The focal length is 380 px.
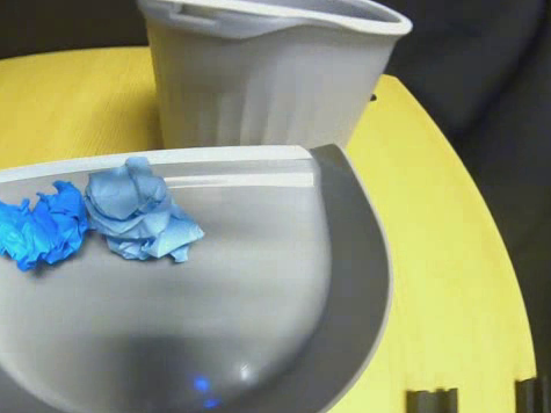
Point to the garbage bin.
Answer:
(262, 78)

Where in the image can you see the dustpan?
[140, 338]

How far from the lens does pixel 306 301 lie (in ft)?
0.55

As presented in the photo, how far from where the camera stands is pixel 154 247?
159 mm

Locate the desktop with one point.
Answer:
(454, 258)

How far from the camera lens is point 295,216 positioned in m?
0.19

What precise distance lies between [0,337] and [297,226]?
15.6 centimetres

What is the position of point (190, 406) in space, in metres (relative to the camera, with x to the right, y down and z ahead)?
(-0.029, 0.090, 0.125)

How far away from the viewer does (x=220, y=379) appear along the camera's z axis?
0.14 meters

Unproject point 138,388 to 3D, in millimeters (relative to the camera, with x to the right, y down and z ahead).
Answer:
(-51, 83, 125)

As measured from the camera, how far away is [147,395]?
125 mm

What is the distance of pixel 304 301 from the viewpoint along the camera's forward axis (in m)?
0.17

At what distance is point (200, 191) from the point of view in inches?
7.30

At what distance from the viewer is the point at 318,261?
179 mm
